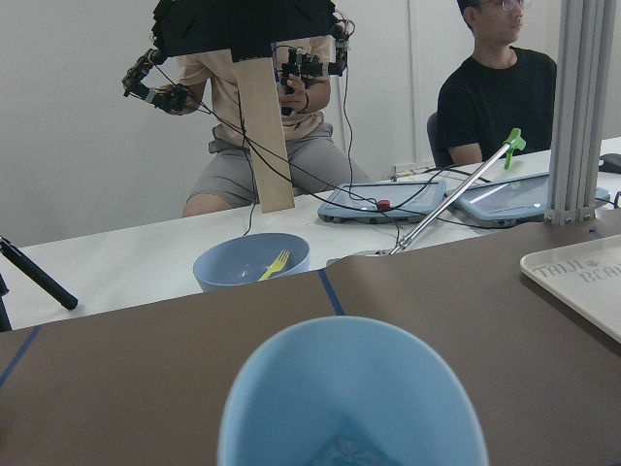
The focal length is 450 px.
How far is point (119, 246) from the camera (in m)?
1.148
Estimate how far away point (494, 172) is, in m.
1.297
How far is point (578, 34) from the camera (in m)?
0.589
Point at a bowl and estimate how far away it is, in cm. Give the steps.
Pixel: (236, 262)
Opposite edges: (193, 270), (309, 246)
Size in pixels = sqrt((309 - 193)^2 + (270 - 246)^2) = 118 px
Actual size ≈ 19.6 cm
Distance from the camera = focal length * actual size / size in pixels = 450 * 19.6 / 118 = 74.7 cm
